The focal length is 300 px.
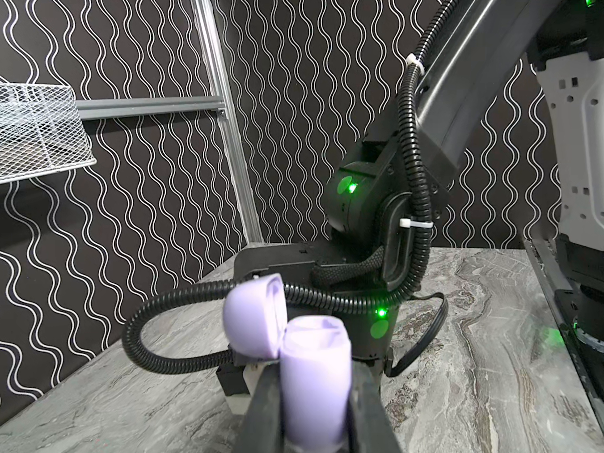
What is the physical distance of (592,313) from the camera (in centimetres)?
34.3

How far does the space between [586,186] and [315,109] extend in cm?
58.2

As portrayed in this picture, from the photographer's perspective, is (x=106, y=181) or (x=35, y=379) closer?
(x=35, y=379)

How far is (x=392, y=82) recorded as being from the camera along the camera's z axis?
63.7 centimetres

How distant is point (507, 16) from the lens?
19.2 centimetres

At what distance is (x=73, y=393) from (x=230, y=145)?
0.632 m

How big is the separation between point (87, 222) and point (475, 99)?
66.1 centimetres

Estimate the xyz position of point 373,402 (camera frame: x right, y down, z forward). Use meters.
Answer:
(0.017, 0.039, 0.072)

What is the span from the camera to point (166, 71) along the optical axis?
73.4 centimetres

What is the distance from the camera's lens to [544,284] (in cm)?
48.9

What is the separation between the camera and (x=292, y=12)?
694mm

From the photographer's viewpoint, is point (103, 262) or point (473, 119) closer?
point (473, 119)

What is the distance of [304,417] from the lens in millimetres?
72

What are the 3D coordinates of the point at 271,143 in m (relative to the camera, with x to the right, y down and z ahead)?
(-0.084, -0.224, 0.855)

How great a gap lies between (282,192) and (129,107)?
16.53 inches

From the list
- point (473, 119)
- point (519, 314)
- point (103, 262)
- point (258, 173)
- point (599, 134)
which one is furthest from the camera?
point (258, 173)

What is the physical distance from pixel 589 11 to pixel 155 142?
75.5 cm

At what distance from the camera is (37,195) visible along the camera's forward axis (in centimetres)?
52.9

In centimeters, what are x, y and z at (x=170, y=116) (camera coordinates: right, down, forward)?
(-31.8, -25.2, 74.5)

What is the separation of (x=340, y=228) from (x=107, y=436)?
410mm

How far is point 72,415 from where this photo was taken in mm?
448

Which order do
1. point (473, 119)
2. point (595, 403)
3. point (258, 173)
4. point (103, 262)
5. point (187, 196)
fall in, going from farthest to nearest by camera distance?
point (258, 173) > point (187, 196) > point (103, 262) > point (595, 403) > point (473, 119)

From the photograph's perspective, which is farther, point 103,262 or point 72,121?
point 103,262
